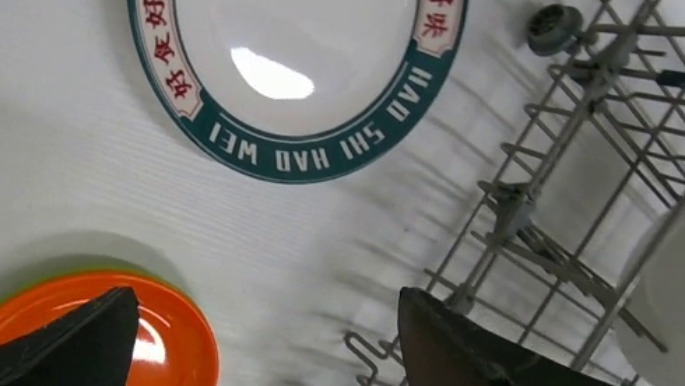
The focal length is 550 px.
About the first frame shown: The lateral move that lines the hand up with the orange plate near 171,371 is 6.6 cm left.
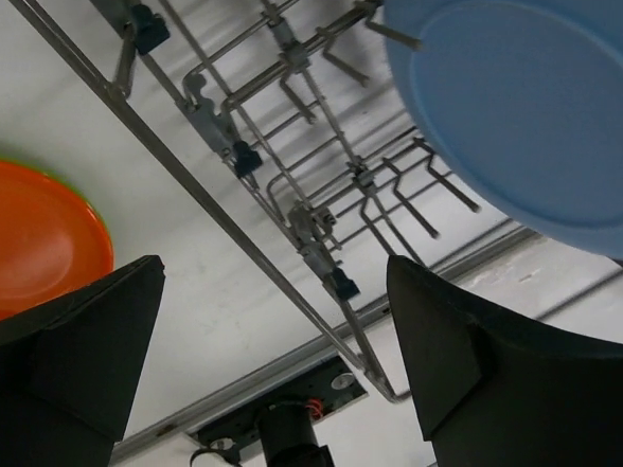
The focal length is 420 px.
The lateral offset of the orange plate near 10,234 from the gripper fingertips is 18.2 cm left.
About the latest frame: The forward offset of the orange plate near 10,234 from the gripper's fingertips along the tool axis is 8.6 cm.
